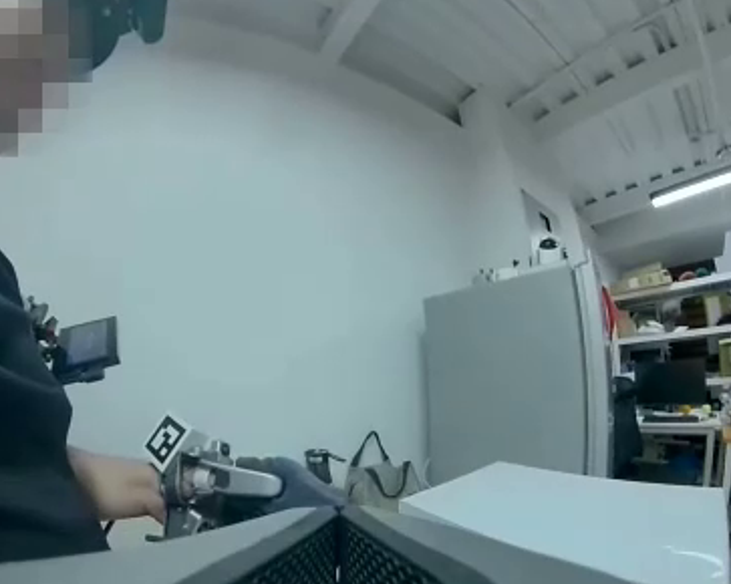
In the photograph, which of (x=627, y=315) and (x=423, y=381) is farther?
(x=627, y=315)

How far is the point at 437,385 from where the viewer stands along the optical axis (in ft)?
3.236

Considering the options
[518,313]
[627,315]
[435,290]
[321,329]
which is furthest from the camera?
[627,315]

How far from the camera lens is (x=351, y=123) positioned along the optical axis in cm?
135.2

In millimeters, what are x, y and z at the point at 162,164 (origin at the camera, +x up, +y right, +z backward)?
(435, -631, -861)

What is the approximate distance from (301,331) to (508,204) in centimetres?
125.6

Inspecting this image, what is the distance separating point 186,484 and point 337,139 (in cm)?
133.2

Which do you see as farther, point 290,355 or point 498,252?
point 498,252

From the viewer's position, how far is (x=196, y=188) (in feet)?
2.955

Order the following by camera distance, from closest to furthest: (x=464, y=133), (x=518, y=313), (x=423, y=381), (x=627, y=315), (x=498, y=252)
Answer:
(x=518, y=313)
(x=423, y=381)
(x=498, y=252)
(x=464, y=133)
(x=627, y=315)

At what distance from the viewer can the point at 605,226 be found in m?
3.013

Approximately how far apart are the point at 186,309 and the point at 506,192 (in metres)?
1.563

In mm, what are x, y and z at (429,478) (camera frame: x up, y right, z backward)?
(-639, 236, -926)

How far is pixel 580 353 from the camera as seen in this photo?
695mm

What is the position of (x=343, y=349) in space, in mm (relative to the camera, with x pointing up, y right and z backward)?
(-190, -74, -1007)

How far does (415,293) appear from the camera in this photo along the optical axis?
4.124ft

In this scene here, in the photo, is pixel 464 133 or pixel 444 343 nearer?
pixel 444 343

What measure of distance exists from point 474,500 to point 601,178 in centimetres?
324.7

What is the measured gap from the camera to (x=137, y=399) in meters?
0.642

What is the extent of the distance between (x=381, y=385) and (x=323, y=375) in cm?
22.9

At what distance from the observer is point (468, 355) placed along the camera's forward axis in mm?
931

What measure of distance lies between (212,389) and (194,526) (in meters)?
0.579

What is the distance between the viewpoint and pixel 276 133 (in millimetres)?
1125
